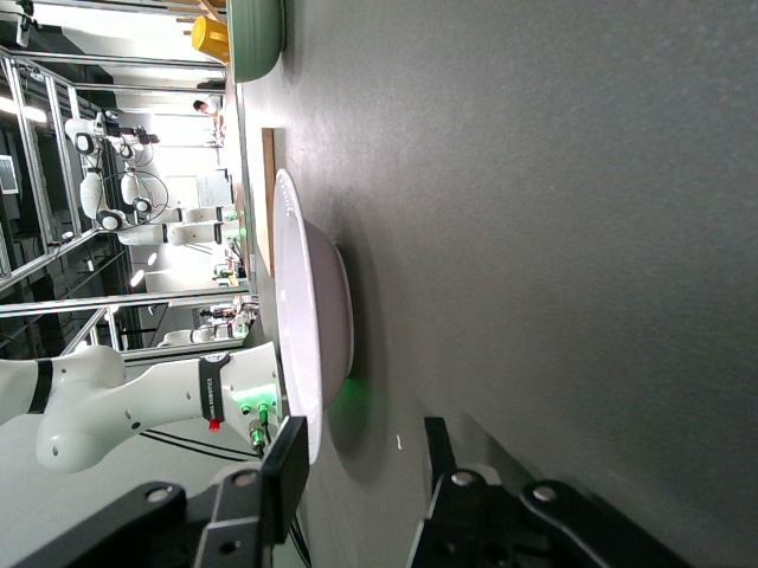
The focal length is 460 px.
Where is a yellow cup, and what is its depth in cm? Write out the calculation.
Pixel: (209, 32)
Edge pixels: (207, 54), (218, 23)
Size in the image = √((218 - 207)² + (54 - 23)²) = 33 px
Real size ≈ 6.3 cm
Distance from the camera = focal length × real size / size in the image = 460 × 6.3 / 33 = 87.8 cm
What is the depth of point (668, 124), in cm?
8.1
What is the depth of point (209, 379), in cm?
82.4
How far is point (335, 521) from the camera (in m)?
0.440
